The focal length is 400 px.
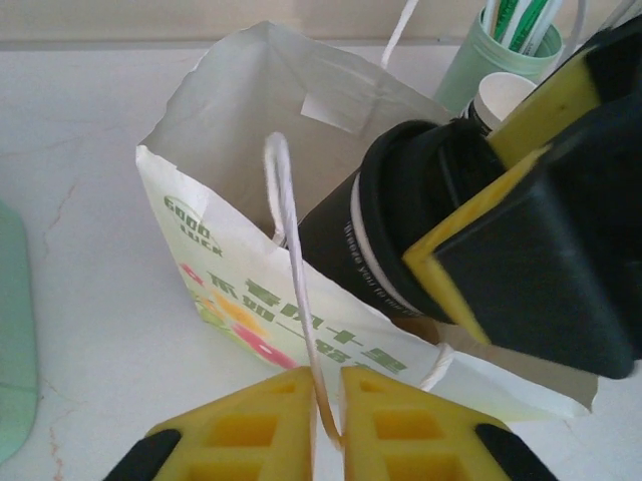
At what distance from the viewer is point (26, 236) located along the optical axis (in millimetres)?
398

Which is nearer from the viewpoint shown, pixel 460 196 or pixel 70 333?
pixel 460 196

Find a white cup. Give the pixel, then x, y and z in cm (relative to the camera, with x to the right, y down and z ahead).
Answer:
[507, 95], at (20.1, -15.7, 42.5)

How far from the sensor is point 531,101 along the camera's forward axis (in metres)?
0.158

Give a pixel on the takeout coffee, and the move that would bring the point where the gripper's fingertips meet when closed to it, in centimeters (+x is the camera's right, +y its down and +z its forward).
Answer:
[376, 230], offset (1.8, -3.8, 5.0)

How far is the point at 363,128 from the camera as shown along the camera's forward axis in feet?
0.797

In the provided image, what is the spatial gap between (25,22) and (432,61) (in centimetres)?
59.0

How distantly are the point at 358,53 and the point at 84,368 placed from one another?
565mm

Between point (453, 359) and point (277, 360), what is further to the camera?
point (277, 360)

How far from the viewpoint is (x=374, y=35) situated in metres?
0.671

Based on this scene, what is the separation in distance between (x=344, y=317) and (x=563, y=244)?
0.097 meters

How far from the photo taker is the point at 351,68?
0.215 m

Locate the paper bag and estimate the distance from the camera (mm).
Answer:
(226, 271), 201 mm

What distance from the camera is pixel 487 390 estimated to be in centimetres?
16.1

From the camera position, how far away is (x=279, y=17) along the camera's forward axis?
1.971ft

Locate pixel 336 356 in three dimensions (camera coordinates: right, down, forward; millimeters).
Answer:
(8, 60, 202)

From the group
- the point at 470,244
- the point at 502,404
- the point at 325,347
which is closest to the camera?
the point at 470,244

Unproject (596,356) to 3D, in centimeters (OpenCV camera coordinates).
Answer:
(6.7, 2.9, 9.6)

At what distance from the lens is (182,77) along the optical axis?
1.760 feet

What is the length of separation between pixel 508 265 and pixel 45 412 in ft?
1.295
